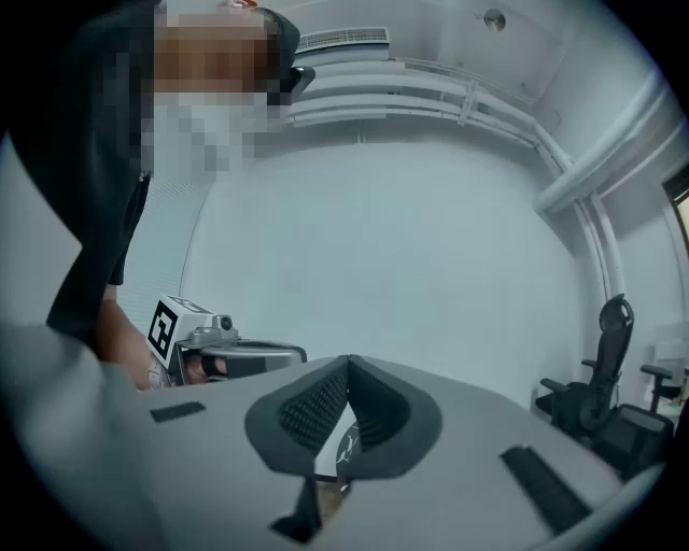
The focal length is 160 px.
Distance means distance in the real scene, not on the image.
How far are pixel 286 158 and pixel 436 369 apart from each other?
203.9 cm

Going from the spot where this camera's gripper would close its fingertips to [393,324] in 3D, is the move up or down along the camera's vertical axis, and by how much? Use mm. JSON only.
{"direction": "down", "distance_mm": 226}

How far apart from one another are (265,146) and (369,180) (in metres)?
1.286

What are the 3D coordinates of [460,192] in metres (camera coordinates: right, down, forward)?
(0.893, -0.658, 1.039)

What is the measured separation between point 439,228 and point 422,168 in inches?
22.67

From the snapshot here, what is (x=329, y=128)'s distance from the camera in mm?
1344

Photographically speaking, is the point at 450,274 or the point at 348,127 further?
the point at 348,127

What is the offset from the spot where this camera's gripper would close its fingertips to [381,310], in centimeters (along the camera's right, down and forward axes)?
(21.1, 14.8, 80.8)

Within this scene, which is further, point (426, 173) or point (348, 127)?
point (348, 127)

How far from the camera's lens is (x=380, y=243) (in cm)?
100.7

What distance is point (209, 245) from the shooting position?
992 millimetres

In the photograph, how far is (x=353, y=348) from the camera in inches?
34.62

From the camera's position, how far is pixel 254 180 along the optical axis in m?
1.271

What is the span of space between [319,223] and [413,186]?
29.94 inches

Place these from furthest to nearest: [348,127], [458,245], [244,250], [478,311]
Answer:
[348,127], [244,250], [458,245], [478,311]

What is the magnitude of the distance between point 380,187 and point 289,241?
772 millimetres

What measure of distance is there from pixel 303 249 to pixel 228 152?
1.174m

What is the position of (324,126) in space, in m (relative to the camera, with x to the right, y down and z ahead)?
(-0.232, -1.595, 1.365)

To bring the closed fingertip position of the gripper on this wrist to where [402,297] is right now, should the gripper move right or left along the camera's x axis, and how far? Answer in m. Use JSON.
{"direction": "right", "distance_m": 0.334}

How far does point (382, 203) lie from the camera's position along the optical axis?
1.071m

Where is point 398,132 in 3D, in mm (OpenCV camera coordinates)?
(513, -1400, 1245)

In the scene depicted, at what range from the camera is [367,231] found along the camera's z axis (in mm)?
1034

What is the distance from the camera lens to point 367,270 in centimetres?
97.6

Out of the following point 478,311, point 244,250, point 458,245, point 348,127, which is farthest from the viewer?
point 348,127

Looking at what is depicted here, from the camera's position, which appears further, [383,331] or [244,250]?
[244,250]

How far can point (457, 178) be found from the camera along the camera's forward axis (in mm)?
1071

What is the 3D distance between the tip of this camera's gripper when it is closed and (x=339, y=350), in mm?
863
